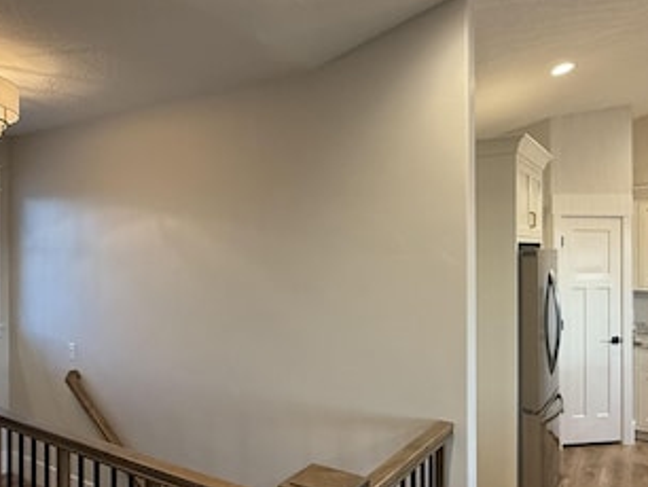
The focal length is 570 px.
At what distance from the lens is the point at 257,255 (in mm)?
3288

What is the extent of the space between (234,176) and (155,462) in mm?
1906

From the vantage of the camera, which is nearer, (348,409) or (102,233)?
(348,409)

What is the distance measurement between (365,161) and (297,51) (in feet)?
2.17

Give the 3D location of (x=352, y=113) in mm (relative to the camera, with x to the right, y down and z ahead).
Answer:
(128, -655, 2880)

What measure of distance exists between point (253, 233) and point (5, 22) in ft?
5.36

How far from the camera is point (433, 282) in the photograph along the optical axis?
2.54 meters

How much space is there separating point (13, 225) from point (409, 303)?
3.65m

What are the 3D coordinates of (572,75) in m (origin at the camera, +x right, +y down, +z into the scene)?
(1.65, -1.14, 4.01)

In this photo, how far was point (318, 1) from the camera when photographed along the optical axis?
2.37 metres

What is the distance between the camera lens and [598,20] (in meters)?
3.09

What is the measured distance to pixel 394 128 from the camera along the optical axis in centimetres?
269

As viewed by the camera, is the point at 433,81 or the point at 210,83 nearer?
the point at 433,81

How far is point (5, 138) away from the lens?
4567 mm

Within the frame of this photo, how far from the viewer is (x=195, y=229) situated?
3.58 metres

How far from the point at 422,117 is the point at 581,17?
44.4 inches

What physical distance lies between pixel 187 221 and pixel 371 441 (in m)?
1.80

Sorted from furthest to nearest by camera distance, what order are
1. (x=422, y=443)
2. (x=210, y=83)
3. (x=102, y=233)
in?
1. (x=102, y=233)
2. (x=210, y=83)
3. (x=422, y=443)

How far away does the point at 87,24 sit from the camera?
2.44m

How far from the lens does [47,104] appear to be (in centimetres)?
365

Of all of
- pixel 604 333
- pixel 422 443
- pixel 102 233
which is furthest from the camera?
pixel 604 333

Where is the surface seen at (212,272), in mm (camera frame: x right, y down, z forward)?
(-711, 179, 3490)

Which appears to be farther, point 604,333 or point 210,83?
point 604,333
